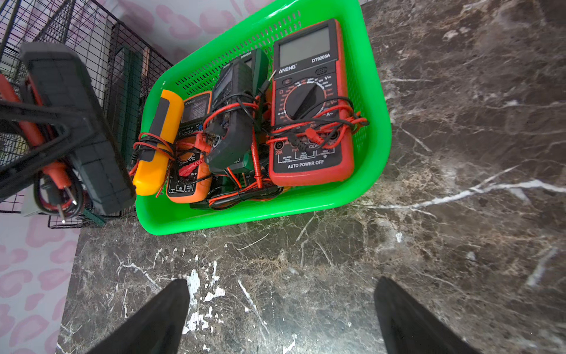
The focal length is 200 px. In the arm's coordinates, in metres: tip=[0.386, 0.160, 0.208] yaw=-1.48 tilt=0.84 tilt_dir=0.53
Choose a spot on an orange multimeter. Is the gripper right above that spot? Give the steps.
Orange multimeter: at (187, 189)
Going straight down, the gripper lands at: (344, 257)
Gap right in the picture ≈ -0.205 m
Gap up in the picture ≈ 0.086 m
Picture right, in the arm's axes = (cos(yaw), sin(yaw)) = (cos(-1.48), sin(-1.48)) = (0.091, -0.996)
Picture up, in the arm's axes = (-sin(yaw), cos(yaw)) = (0.996, 0.091)
Move = gap right * picture right + gap up * picture up = -0.205 * (0.091, -0.996) + 0.086 * (0.996, 0.091) = (0.067, 0.212) m
Goal = tip + move = (0.386, 0.160) + (0.067, 0.212) = (0.453, 0.372) m
Length of the move = sqrt(0.067^2 + 0.212^2) = 0.222 m
Lined up (within 0.02 m)? 0.222 >= 0.02, so no
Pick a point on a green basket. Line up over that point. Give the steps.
Green basket: at (203, 71)
Going straight down, the gripper lands at: (344, 257)
Gap right in the picture ≈ -0.200 m
Gap up in the picture ≈ 0.281 m
Picture right, in the arm's axes = (cos(yaw), sin(yaw)) = (cos(-1.48), sin(-1.48)) = (0.091, -0.996)
Picture up, in the arm's axes = (-sin(yaw), cos(yaw)) = (0.996, 0.091)
Move = gap right * picture right + gap up * picture up = -0.200 * (0.091, -0.996) + 0.281 * (0.996, 0.091) = (0.262, 0.225) m
Goal = tip + move = (0.386, 0.160) + (0.262, 0.225) = (0.648, 0.385) m
Length of the move = sqrt(0.262^2 + 0.225^2) = 0.345 m
Already lined up (within 0.02 m)? 0.345 >= 0.02, so no
